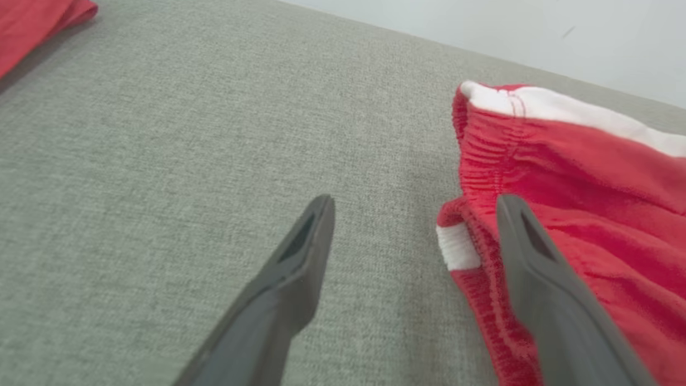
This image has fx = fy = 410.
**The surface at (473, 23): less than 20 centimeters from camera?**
No

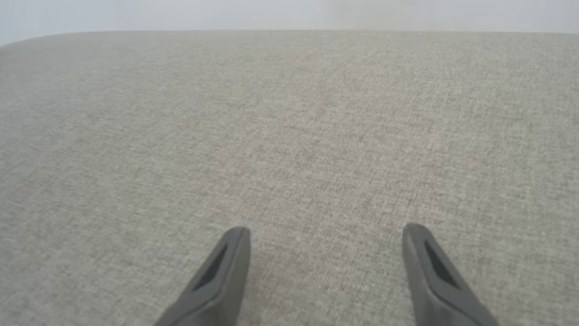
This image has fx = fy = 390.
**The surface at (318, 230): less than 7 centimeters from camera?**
No

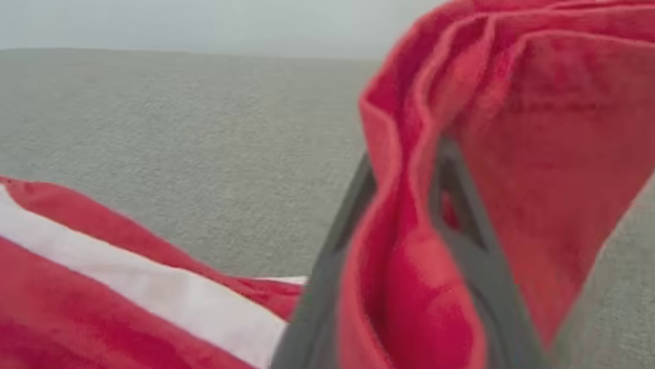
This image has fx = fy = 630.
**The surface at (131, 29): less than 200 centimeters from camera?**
Yes

